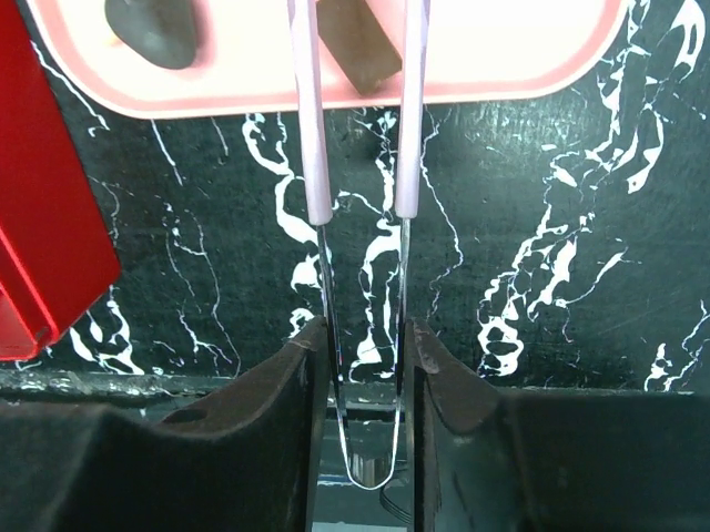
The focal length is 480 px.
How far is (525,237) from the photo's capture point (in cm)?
23.1

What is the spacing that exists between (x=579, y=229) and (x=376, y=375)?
14.3 centimetres

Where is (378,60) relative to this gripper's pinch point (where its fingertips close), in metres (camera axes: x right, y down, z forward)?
(0.005, -0.095, 0.029)

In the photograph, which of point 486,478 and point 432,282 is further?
point 432,282

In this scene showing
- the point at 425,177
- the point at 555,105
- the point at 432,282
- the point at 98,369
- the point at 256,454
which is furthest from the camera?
the point at 98,369

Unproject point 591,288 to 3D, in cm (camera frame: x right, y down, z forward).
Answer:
(12.3, 1.2, 24.1)

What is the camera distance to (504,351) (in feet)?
0.885

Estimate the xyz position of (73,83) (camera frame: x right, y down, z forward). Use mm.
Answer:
(-123, -80, 220)

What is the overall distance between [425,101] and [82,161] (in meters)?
0.166

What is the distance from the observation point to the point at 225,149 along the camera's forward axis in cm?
22.6

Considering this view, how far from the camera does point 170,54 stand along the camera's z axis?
7.23 inches

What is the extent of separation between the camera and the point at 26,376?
13.01 inches

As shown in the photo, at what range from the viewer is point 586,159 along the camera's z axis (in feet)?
0.677

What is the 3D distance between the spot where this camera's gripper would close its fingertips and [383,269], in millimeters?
104

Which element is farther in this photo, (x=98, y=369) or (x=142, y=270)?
(x=98, y=369)

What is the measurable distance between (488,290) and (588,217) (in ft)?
0.201

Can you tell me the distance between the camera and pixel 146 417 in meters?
0.332

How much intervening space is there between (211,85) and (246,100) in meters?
0.018

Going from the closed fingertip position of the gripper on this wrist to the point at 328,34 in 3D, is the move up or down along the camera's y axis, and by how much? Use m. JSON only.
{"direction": "up", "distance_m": 0.104}

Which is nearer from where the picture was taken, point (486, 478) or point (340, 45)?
point (486, 478)

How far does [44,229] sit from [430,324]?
7.45 inches

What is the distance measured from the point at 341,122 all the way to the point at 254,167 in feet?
0.155

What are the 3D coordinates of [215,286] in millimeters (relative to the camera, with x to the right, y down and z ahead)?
(-76, 11, 270)

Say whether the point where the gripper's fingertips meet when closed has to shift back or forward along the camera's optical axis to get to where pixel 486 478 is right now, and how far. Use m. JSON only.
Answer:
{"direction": "back", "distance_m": 0.101}

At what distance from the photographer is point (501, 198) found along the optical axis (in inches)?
8.73

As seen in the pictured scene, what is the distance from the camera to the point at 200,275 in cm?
26.7

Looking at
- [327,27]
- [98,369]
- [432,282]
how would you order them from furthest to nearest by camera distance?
[98,369] > [432,282] > [327,27]
